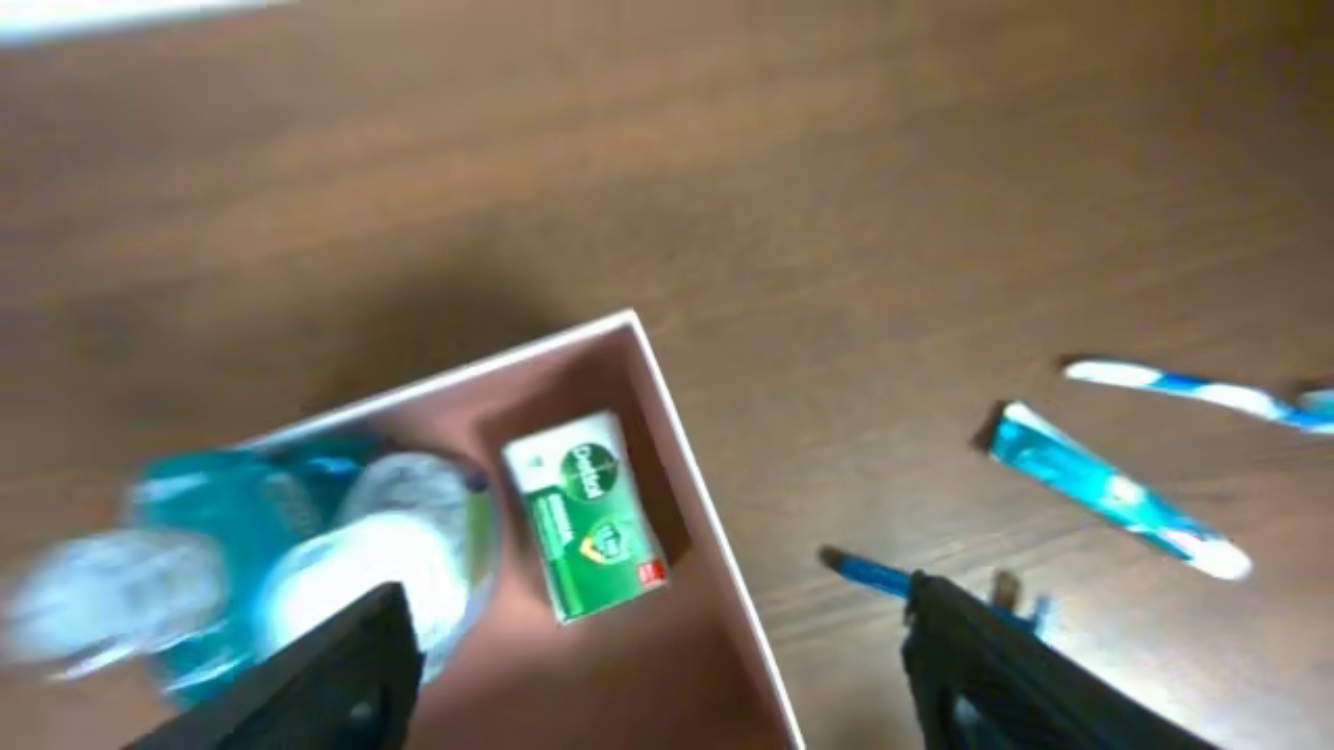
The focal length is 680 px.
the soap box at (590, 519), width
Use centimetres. Width-wise, the soap box at (590, 519) comes in at 5.1 centimetres.
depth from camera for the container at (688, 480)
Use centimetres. In camera coordinates, the container at (688, 480) has a depth of 27.7 centimetres.
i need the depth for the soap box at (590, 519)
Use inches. From the lens, the soap box at (590, 519) is about 12.5 inches away.
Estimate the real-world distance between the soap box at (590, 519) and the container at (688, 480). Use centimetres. The distance from the soap box at (590, 519) to the container at (688, 480) is 6.6 centimetres.
